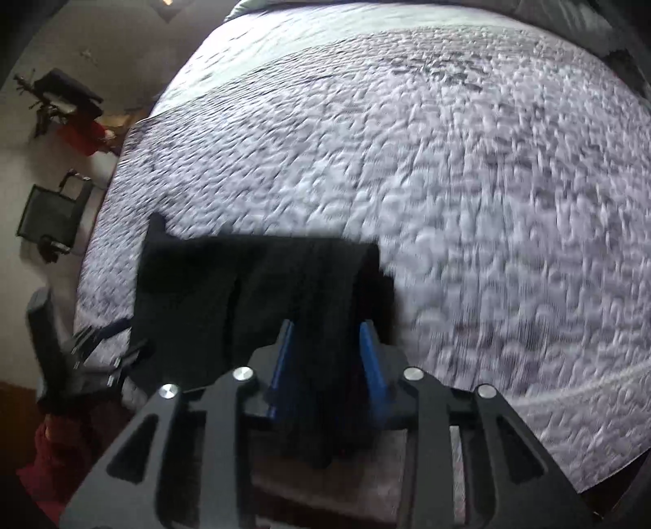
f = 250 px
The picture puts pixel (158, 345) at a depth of 0.21 metres.
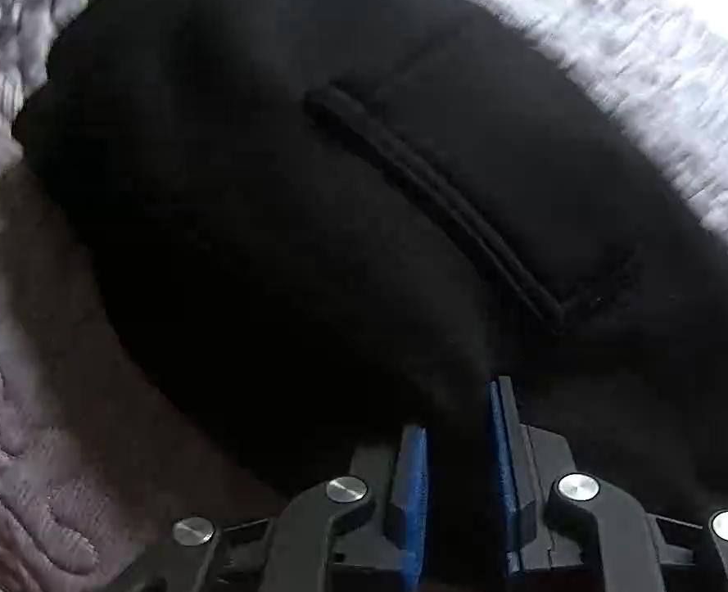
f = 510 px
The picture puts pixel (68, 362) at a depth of 0.14 metres.
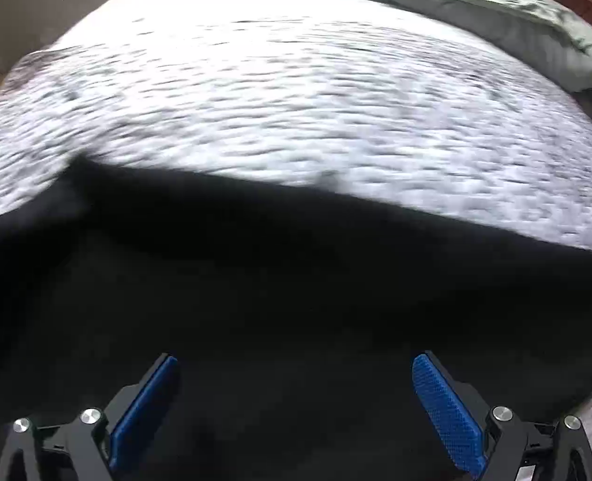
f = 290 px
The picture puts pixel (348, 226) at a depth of 0.17 metres.
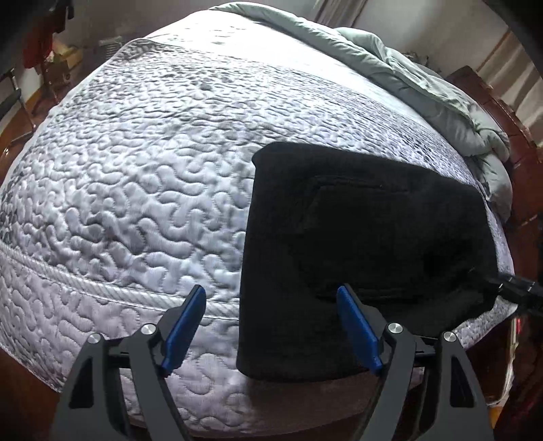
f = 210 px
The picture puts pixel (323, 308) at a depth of 0.13 metres.
